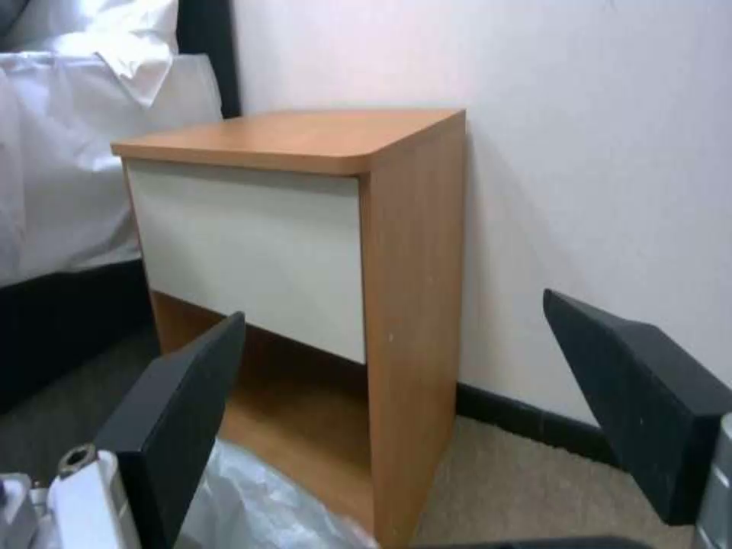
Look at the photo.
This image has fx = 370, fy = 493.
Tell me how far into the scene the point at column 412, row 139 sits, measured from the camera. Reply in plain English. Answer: In camera coordinates, the point at column 412, row 139 has a depth of 39.6 centimeters.
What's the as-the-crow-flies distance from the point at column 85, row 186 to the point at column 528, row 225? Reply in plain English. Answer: From the point at column 85, row 186 to the point at column 528, row 225 it is 64.9 centimeters.
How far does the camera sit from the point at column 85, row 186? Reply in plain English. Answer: Looking through the camera, the point at column 85, row 186 is about 51.5 centimeters away.
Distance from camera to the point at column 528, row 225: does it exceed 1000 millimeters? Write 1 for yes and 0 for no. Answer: 0
